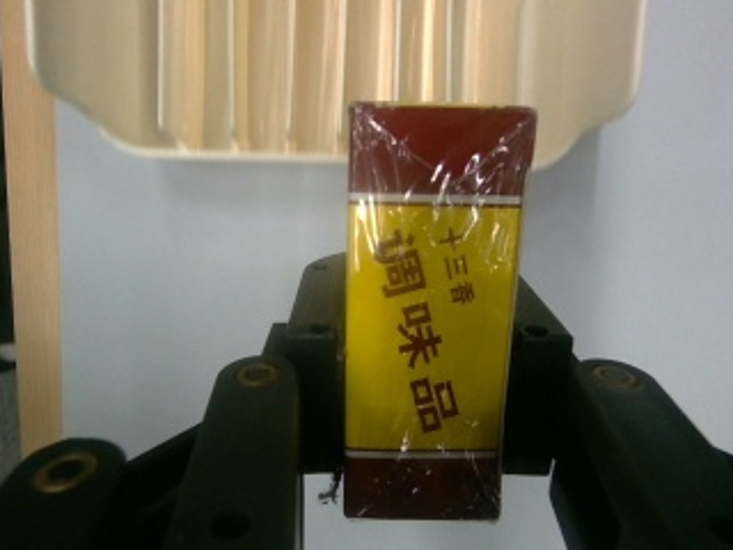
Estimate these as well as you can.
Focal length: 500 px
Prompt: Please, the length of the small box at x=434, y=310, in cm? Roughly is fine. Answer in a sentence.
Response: The longest visible dimension of the small box at x=434, y=310 is 6 cm.

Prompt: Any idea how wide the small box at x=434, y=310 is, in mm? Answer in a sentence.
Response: The small box at x=434, y=310 is approximately 26 mm in width.

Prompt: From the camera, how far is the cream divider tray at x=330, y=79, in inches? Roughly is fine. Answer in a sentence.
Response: In camera coordinates, the cream divider tray at x=330, y=79 has a depth of 11 in.

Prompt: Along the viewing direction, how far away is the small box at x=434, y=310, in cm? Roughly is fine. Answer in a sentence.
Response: The small box at x=434, y=310 appears at a camera distance of 8 cm.

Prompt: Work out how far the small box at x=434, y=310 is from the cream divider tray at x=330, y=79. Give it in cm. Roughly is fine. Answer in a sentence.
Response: The distance of the small box at x=434, y=310 from the cream divider tray at x=330, y=79 is about 23 cm.

